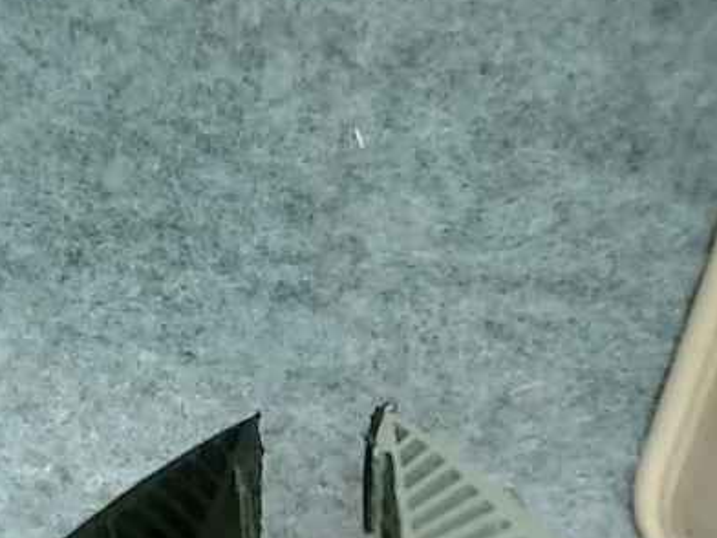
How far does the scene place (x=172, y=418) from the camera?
0.132 metres

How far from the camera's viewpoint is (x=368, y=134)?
4.91 inches

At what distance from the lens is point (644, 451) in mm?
137

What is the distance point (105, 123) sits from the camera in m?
0.122

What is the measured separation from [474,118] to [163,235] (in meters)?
0.050

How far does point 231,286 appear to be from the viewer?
128 mm

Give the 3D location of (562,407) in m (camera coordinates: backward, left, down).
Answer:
(-0.136, -0.033, 0.022)

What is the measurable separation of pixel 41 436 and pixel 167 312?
1.21 inches

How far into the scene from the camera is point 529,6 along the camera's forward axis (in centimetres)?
12.3

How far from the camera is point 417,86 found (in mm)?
124

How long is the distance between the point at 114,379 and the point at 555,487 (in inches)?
2.94

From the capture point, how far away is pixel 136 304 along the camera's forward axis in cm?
12.8

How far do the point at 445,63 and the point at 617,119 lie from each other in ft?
0.087

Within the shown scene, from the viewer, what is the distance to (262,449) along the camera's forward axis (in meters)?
0.130

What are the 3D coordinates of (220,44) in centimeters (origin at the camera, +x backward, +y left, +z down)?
(-12.1, 2.0, -3.2)

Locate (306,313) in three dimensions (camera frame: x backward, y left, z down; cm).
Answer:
(-13.0, 0.8, 0.7)

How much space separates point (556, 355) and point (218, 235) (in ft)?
0.186
